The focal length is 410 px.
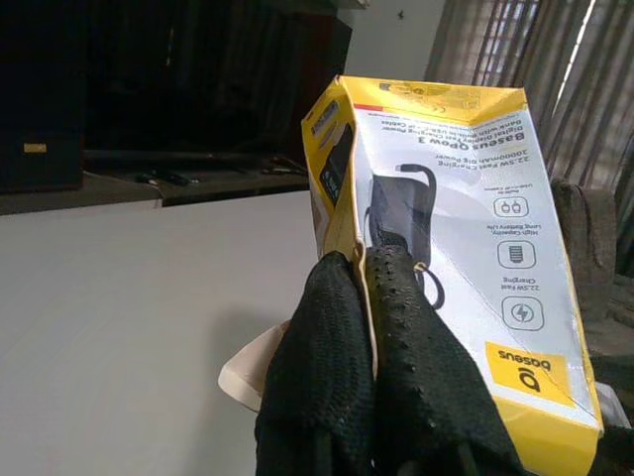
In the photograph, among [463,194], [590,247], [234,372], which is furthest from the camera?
[590,247]

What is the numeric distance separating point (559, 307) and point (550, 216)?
34mm

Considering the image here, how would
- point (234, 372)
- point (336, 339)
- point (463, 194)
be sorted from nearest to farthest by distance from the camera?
1. point (336, 339)
2. point (234, 372)
3. point (463, 194)

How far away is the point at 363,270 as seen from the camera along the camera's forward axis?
0.090 metres

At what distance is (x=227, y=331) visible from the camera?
39.7 cm

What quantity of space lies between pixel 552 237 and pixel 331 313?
0.097 m

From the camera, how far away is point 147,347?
13.70 inches

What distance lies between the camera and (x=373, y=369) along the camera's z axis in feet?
0.204

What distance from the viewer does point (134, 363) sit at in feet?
1.061

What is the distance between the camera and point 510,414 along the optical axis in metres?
0.091

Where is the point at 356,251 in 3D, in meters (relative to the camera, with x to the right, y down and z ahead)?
(0.009, 0.003, 0.105)

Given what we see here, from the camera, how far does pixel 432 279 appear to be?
124 millimetres

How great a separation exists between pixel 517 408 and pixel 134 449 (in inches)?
9.60

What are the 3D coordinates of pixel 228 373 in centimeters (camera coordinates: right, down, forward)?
(-2.0, 2.9, 8.5)

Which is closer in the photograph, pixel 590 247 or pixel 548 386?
pixel 548 386

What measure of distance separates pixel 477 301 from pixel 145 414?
253mm

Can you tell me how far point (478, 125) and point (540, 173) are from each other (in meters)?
0.036

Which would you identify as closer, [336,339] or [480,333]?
[336,339]

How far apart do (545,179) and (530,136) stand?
2.2cm

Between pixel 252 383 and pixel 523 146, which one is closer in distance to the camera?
pixel 252 383

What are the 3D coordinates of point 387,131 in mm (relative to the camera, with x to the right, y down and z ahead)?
(27, -44, 162)

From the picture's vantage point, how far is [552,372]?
0.334 ft

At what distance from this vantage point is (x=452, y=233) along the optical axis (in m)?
0.138
